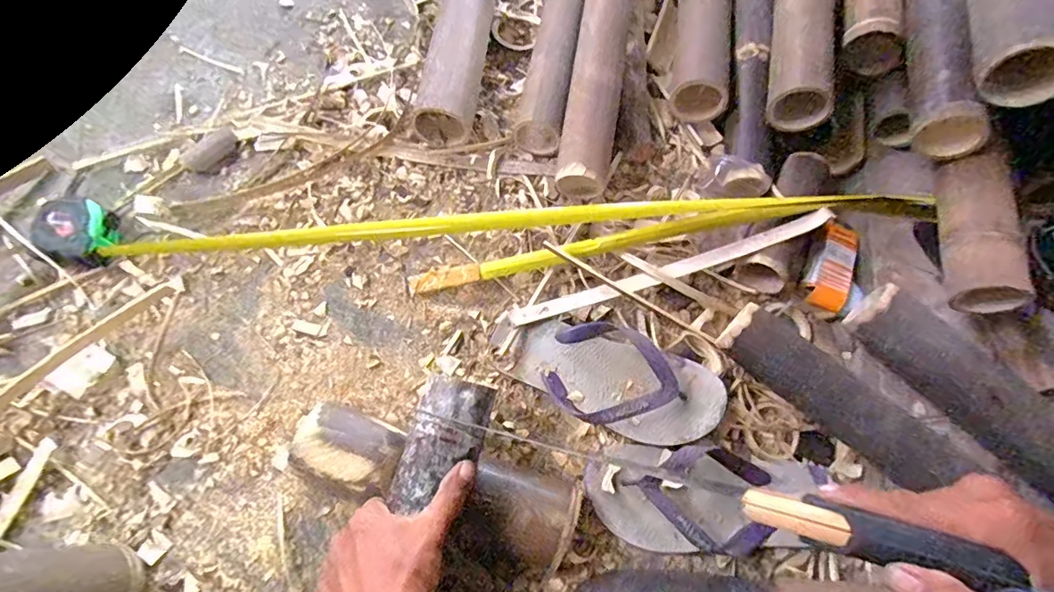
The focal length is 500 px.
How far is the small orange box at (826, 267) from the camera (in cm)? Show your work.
Edge pixels: (846, 226), (819, 310)
Physical span ≈ 11.2 cm
Apparent span = √((846 - 819)² + (310 - 226)²) = 88 px
Depth = focal length × physical span / apparent span = 500 × 11.2 / 88 = 63.6 cm
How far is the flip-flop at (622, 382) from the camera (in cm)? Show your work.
Edge pixels: (500, 321), (715, 428)
Physical span ≈ 26.4 cm
Apparent span = √((715 - 500)² + (428 - 321)²) = 240 px
Depth = focal length × physical span / apparent span = 500 × 26.4 / 240 = 55.0 cm
